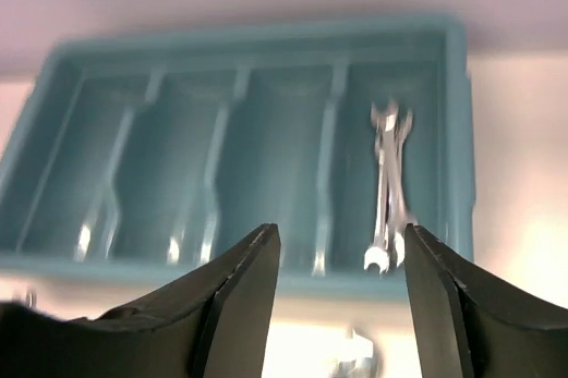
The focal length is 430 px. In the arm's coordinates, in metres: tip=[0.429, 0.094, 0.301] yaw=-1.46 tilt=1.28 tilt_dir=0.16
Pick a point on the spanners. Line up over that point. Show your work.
Spanners: at (394, 180)
Spot straight below the gripper: (399, 318)
Offset right in the image: about 0.003 m
Offset up in the image: about 0.137 m
Image right, in the arm's axes = (cos(yaw), sin(yaw)) = (cos(-1.46), sin(-1.46)) = (0.111, -0.994)
Image up, in the arm's axes = (-sin(yaw), cos(yaw)) = (0.994, 0.111)
Move = offset right * image right + offset up * image up = 0.003 * (0.111, -0.994) + 0.137 * (0.994, 0.111) = (0.137, 0.012) m
New position = tip + move = (0.429, 0.094) + (0.137, 0.012) = (0.566, 0.106) m
Length of the move = sqrt(0.137^2 + 0.012^2) = 0.138 m
Lined up before the move (within 0.02 m)? 0.138 >= 0.02, so no
